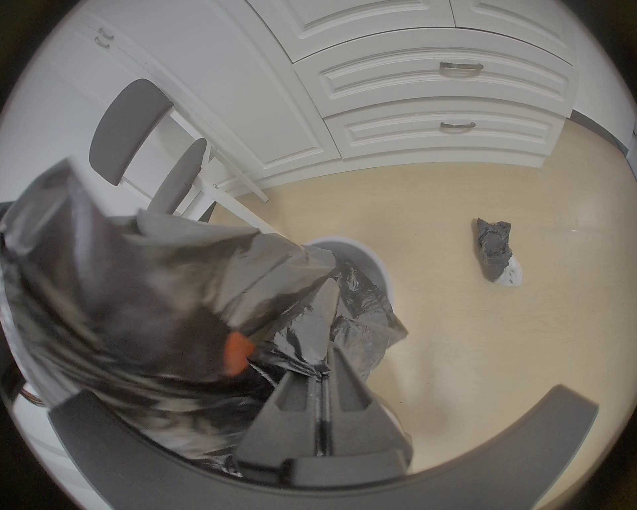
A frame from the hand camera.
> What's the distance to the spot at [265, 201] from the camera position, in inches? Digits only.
33.1
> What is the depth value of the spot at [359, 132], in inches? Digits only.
18.6
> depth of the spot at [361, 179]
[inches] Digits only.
24.7
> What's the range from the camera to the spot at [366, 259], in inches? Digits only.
11.0
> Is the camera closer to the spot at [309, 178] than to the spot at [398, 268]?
no
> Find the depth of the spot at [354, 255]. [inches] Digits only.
12.1
